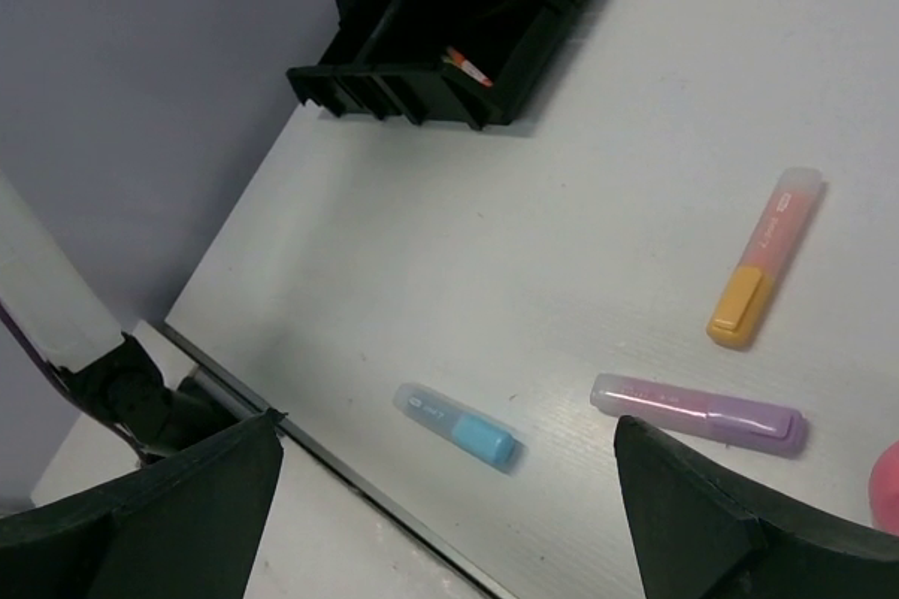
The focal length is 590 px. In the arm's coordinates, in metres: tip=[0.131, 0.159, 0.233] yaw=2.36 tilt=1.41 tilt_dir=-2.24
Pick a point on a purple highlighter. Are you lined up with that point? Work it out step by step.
Purple highlighter: pixel (748, 424)
Where the gripper would land, going straight down: (692, 557)
Offset right in the picture ≈ 0.043 m
Offset up in the picture ≈ 0.061 m
Picture right, in the arm's axes = (cos(yaw), sin(yaw)) = (cos(2.36), sin(2.36)) = (-0.710, 0.704)
Picture up, in the arm's axes = (-sin(yaw), cos(yaw)) = (-0.704, -0.710)
Move = offset right × picture right + offset up × picture up = 0.043 × (-0.710, 0.704) + 0.061 × (-0.704, -0.710) = (-0.073, -0.013) m
Target = tip + move = (0.131, 0.159) + (-0.073, -0.013) = (0.058, 0.146) m
Distance to move = √((-0.073)² + (-0.013)²) = 0.074 m
Lined up (within 0.02 m)? 0.074 ≥ 0.02, so no
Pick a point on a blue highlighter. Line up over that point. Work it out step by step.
Blue highlighter: pixel (466, 429)
Where the gripper would land, going straight down: (692, 557)
Offset right in the picture ≈ -0.131 m
Offset up in the picture ≈ 0.094 m
Picture right, in the arm's axes = (cos(yaw), sin(yaw)) = (cos(2.36), sin(2.36)) = (-0.710, 0.704)
Picture up, in the arm's axes = (-sin(yaw), cos(yaw)) = (-0.704, -0.710)
Move = offset right × picture right + offset up × picture up = -0.131 × (-0.710, 0.704) + 0.094 × (-0.704, -0.710) = (0.027, -0.159) m
Target = tip + move = (0.131, 0.159) + (0.027, -0.159) = (0.158, 0.000) m
Distance to move = √(0.027² + (-0.159)²) = 0.161 m
Already lined up (within 0.02 m)? 0.161 ≥ 0.02, so no
